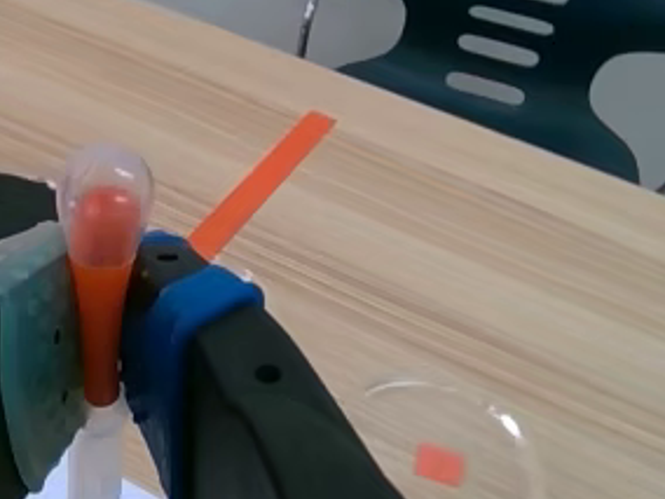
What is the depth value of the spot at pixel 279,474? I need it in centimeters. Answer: Around 7.4 centimeters.
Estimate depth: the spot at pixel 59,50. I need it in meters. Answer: 0.624 meters, roughly.
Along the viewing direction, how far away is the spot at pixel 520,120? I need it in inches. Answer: It's 50.2 inches away.
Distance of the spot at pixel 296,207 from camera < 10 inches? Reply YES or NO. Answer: NO.
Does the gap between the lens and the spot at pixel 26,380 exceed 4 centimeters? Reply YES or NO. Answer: YES.
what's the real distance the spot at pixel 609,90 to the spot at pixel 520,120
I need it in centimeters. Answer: I get 42.3 centimeters.
